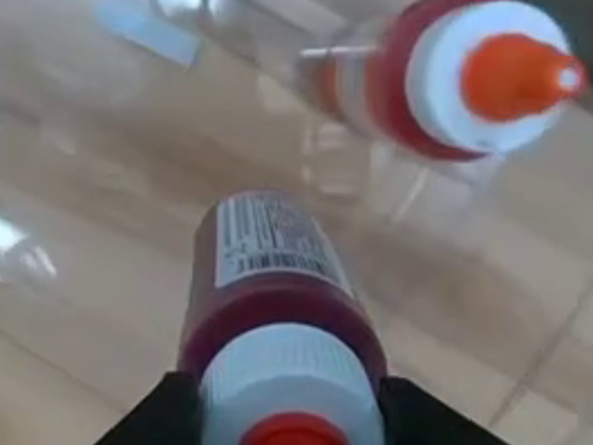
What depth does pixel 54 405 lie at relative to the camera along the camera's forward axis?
0.25 meters

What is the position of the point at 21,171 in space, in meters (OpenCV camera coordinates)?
(-0.089, -0.017, 0.228)

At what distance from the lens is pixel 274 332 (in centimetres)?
10.2

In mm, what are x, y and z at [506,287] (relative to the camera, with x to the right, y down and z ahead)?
(70, 23, 254)

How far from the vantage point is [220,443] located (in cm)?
9.4

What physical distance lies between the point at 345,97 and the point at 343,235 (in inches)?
2.00

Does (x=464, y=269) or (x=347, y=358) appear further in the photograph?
(x=464, y=269)

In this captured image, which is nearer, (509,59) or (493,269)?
(509,59)

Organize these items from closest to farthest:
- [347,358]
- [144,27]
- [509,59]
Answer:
[347,358], [509,59], [144,27]

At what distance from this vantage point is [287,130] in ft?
0.77

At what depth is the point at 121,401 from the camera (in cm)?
24.8

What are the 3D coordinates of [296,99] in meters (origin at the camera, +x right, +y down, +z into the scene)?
(-0.001, -0.038, 0.233)

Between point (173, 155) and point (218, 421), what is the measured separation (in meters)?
0.15

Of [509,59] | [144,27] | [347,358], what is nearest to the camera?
[347,358]

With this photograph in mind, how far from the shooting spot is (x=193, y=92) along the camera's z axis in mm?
230

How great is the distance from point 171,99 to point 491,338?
13.6 centimetres

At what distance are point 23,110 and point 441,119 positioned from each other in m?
0.14

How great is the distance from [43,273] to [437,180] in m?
0.13

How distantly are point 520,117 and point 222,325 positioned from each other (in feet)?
0.22

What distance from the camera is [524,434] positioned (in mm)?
267

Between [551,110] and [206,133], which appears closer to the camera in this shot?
[551,110]

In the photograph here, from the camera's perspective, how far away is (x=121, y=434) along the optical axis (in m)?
0.08

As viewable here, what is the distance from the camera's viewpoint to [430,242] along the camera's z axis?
248 millimetres
